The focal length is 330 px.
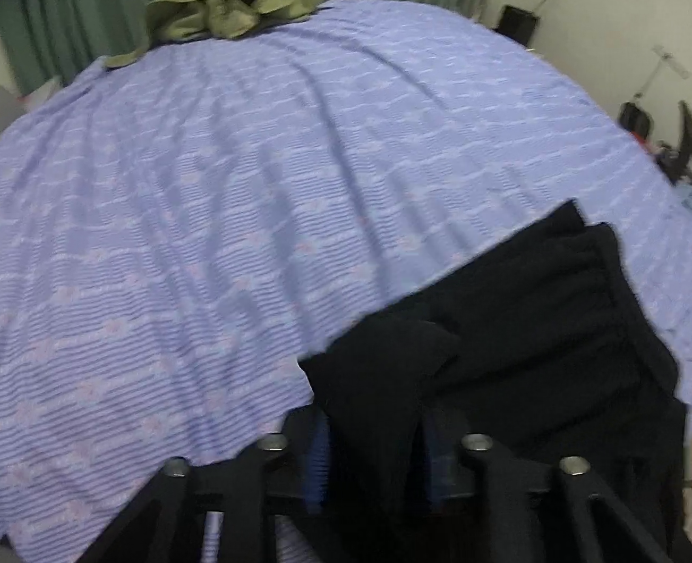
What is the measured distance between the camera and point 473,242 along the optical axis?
40.5 centimetres

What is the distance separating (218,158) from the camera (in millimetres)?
442

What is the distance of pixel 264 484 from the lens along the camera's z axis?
6.0 cm

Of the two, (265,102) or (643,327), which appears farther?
(265,102)

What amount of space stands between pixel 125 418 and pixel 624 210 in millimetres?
877

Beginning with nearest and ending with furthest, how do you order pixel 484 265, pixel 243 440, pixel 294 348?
pixel 484 265, pixel 243 440, pixel 294 348

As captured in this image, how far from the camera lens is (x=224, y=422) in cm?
27.0

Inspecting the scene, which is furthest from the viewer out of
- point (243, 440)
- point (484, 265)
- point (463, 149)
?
point (463, 149)

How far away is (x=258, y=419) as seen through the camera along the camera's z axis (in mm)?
278

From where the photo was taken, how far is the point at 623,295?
182 millimetres

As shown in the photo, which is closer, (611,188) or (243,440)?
(243,440)

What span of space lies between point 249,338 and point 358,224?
0.620 feet

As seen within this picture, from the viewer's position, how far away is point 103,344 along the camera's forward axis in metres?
0.251

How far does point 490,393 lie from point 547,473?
4.38 inches

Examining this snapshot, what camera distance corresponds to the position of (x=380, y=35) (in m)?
0.735

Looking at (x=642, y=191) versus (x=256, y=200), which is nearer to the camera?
(x=256, y=200)

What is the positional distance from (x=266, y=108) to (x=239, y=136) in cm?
8.8

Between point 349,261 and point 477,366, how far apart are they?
235mm

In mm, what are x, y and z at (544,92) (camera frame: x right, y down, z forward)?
(555, -559, 702)

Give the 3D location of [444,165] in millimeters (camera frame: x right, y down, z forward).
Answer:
(148, -179, 462)

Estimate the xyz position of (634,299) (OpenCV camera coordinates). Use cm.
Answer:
(22.6, 1.1, 18.3)

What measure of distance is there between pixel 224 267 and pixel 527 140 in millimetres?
592

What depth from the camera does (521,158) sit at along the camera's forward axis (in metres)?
0.504
